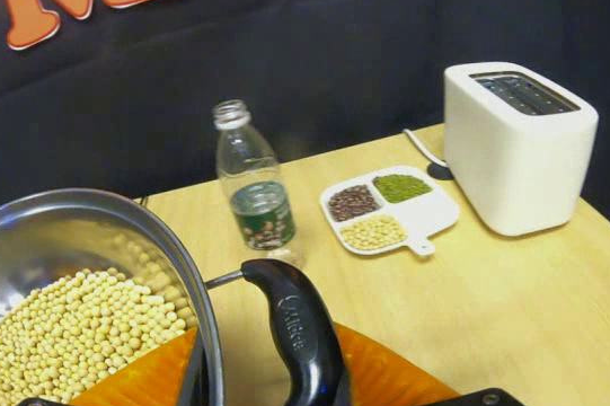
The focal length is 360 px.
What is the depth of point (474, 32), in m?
0.58
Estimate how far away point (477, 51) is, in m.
0.60
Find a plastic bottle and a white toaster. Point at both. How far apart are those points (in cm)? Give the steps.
Plastic bottle: pixel (247, 166), depth ≈ 32.8 cm
White toaster: pixel (518, 121), depth ≈ 27.7 cm
Offset across the image ≈ 26.4 cm
Depth offset = 32.8 - 27.7 = 5.1 cm
Total distance = √(offset across the image² + depth offset²) = √(26.4² + 5.1²) = 26.9 cm
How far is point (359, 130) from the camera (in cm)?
69.9
